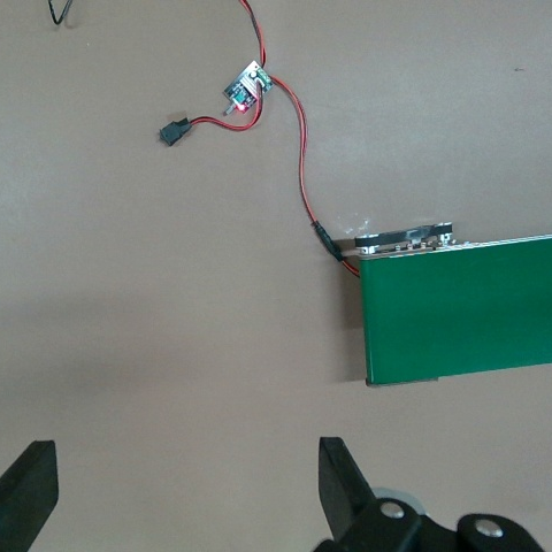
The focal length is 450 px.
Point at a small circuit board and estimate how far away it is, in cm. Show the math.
Pixel: (242, 91)
Endpoints: (224, 111), (264, 71)
Apparent size = √((264 - 224)² + (111 - 71)²) = 57 px
Real size ≈ 6.4 cm
Depth = focal length × real size / apparent size = 450 × 6.4 / 57 = 50.5 cm
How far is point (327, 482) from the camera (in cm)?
13.9
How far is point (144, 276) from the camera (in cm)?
56.9
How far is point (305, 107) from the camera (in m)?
0.535
